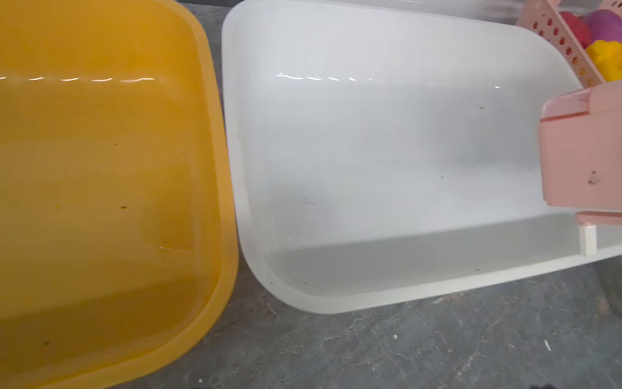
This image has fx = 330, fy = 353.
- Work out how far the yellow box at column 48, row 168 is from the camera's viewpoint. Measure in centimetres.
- It's about 27.3 cm away.
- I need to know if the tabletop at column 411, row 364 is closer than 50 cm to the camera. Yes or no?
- yes
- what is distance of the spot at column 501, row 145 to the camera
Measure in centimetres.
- Roughly 35.3 cm from the viewpoint.
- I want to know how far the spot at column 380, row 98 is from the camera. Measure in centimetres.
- I'd estimate 35.3 cm.
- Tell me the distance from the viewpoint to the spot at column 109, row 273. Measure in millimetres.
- That's 245 mm.
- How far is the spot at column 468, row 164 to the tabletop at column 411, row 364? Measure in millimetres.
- Straight line: 199 mm.
